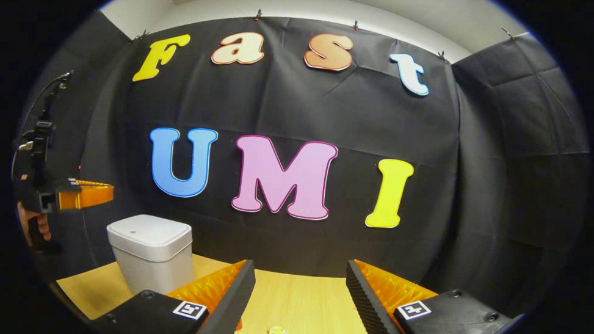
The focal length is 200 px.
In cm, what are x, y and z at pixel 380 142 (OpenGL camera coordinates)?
(32.3, 11.2, -71.0)

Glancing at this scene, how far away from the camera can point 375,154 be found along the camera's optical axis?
2.327ft

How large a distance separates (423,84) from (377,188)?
63.3cm

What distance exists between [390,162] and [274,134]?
463mm

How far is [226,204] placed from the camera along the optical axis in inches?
28.14

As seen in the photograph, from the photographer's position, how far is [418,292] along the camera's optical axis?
7.1 centimetres

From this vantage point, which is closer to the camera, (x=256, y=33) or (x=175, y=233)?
(x=175, y=233)

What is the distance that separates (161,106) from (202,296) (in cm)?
90.1

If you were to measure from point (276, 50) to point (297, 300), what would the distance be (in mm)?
1154

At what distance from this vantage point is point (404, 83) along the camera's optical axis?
72.2 cm

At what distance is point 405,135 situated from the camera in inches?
28.00

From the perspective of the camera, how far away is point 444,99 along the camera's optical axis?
28.11 inches

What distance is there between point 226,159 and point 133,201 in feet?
1.920

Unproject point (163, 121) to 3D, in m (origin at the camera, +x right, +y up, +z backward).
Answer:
(-0.575, 0.233, -0.682)

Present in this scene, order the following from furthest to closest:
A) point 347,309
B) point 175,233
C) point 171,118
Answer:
point 171,118, point 347,309, point 175,233

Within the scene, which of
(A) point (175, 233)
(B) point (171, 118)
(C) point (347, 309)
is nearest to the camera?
(A) point (175, 233)

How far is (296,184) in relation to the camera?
2.324 ft

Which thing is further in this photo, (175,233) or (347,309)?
(347,309)

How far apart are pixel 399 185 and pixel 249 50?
3.045ft

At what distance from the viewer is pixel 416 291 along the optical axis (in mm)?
73

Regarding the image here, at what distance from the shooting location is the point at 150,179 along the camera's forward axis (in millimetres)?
697

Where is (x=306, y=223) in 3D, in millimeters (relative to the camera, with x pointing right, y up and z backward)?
(36, -246, -719)

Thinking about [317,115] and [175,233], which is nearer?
[175,233]
